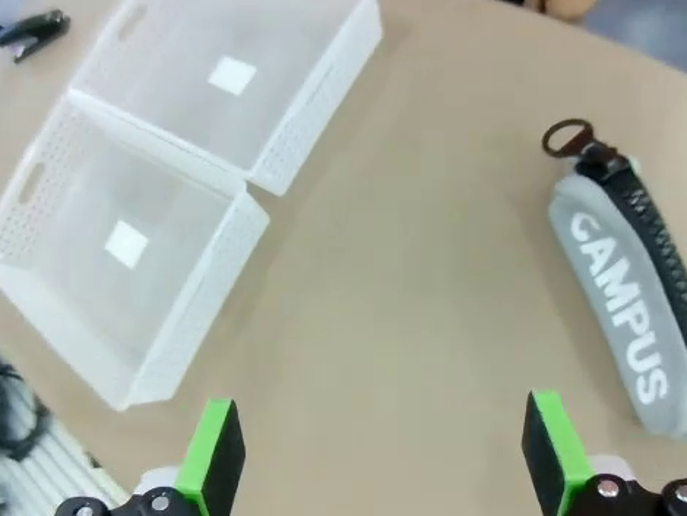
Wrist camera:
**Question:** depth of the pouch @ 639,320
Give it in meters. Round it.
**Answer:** About 0.32 m

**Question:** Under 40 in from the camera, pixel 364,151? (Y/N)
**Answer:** Y

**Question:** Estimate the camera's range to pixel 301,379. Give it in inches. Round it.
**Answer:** About 17 in

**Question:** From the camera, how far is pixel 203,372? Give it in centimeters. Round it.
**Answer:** About 46 cm

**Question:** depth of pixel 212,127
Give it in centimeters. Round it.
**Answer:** About 53 cm

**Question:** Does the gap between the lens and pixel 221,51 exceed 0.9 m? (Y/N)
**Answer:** N

